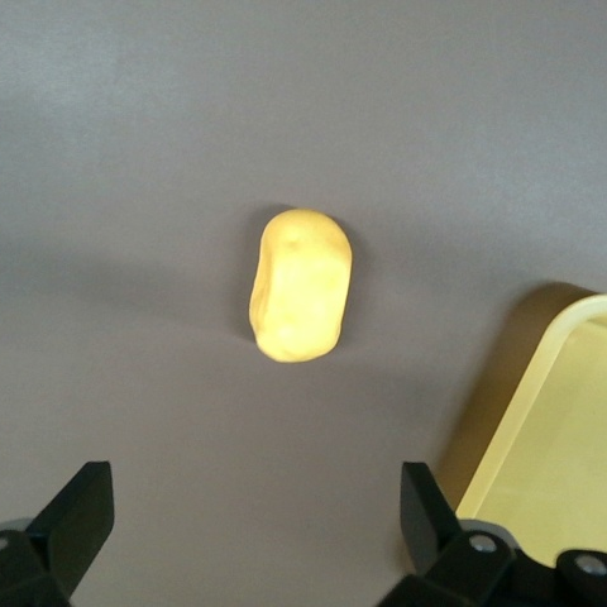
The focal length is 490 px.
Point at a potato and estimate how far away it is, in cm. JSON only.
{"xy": [301, 285], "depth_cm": 29.4}
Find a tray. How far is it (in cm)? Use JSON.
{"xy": [538, 380], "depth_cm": 32.7}
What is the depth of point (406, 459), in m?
0.37
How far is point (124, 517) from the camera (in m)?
0.39
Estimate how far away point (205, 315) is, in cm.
34.0
